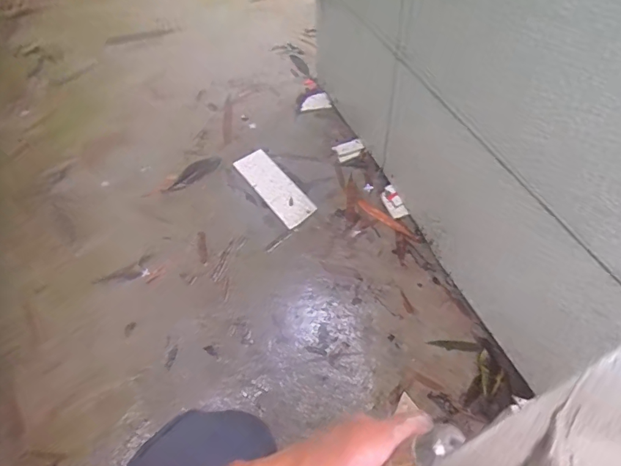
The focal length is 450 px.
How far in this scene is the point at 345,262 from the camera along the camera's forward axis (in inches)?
35.89

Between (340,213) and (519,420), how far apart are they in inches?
33.18

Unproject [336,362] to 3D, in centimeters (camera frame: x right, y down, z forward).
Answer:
(4.6, 22.9, 79.8)

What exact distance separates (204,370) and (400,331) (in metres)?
0.359

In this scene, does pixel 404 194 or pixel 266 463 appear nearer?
pixel 266 463

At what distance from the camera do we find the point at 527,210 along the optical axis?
605 mm

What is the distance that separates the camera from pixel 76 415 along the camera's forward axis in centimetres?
79.0

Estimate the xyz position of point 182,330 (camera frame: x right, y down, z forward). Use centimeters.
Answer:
(-24.3, 18.5, 85.7)

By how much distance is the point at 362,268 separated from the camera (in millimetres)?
906

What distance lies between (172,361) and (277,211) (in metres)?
0.384

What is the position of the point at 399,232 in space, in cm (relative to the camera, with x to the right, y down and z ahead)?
(18.7, -0.1, 95.2)

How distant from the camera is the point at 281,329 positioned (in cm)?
83.8

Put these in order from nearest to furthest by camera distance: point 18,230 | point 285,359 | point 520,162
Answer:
point 520,162 < point 285,359 < point 18,230

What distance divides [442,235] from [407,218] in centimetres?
11.5

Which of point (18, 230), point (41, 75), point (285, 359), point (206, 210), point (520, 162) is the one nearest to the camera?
point (520, 162)

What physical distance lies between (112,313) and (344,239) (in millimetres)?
491

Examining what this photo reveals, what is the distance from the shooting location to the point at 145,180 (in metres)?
1.255

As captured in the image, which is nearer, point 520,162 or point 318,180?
point 520,162

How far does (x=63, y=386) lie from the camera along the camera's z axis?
0.840 m

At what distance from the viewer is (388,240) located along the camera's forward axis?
3.101 feet

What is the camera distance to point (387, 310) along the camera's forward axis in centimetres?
85.1

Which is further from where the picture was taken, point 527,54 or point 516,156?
point 516,156

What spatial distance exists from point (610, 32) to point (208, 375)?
73.7 centimetres
